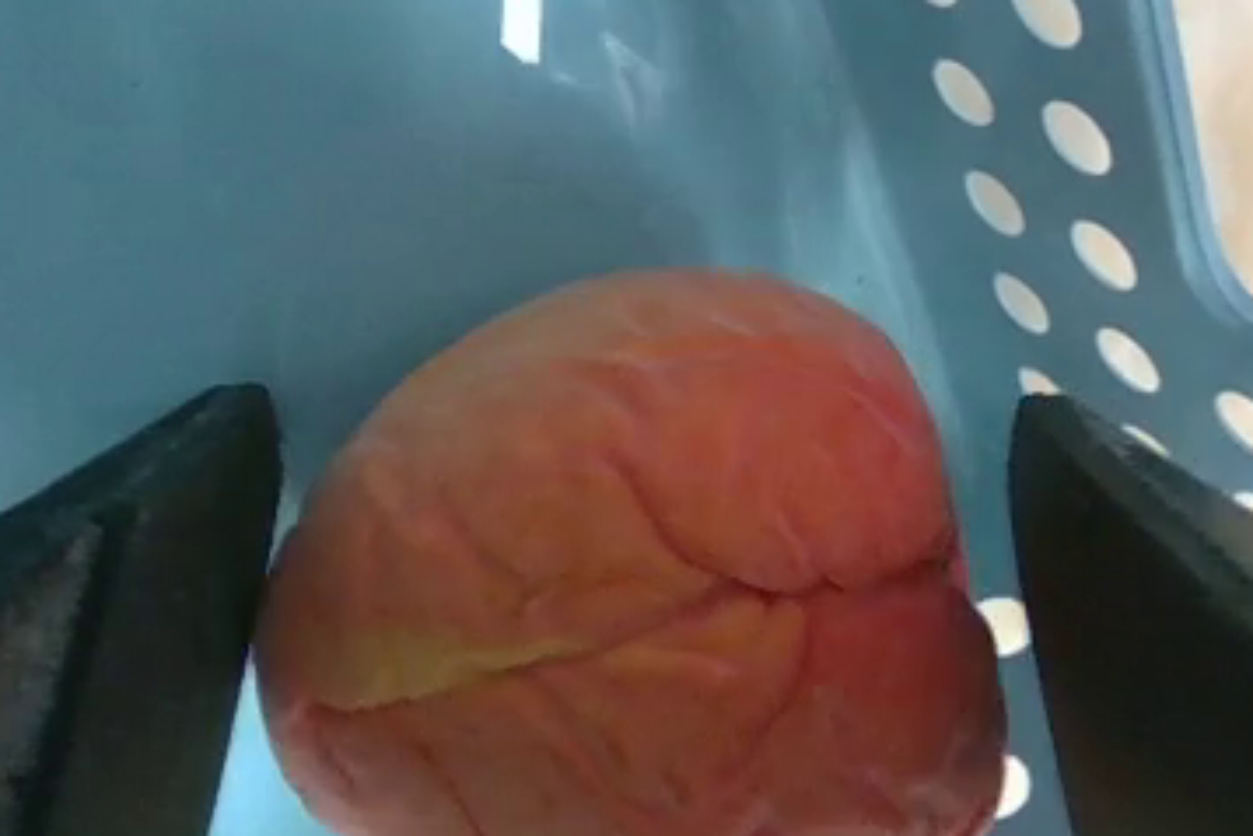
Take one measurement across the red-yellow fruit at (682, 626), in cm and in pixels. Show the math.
True size ≈ 5.9 cm
Opposite edges: (275, 735), (961, 552)
Size in pixels = √((961 - 275)² + (735 - 552)²) = 710 px
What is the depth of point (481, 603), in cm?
11.5
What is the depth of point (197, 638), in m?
0.124
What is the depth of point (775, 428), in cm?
12.0
